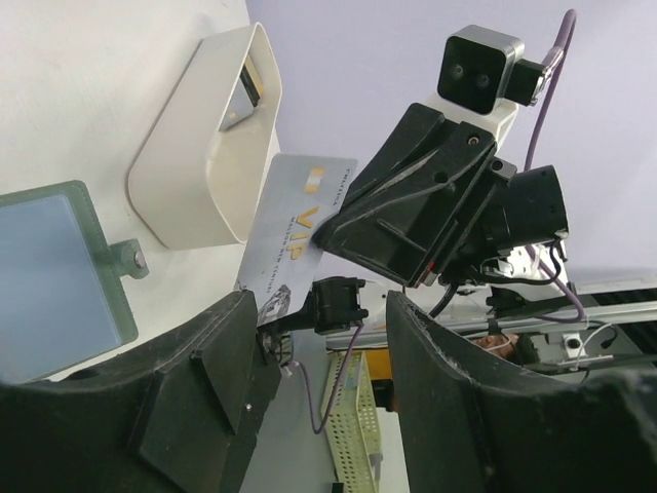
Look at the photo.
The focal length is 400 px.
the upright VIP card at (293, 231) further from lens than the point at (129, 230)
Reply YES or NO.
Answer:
NO
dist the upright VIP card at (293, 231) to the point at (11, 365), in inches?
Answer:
7.0in
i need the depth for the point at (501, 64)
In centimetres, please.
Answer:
23.0cm
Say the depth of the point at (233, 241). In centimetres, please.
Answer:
37.6cm
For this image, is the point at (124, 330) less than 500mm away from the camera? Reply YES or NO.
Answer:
YES
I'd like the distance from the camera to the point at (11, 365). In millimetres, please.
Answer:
216mm
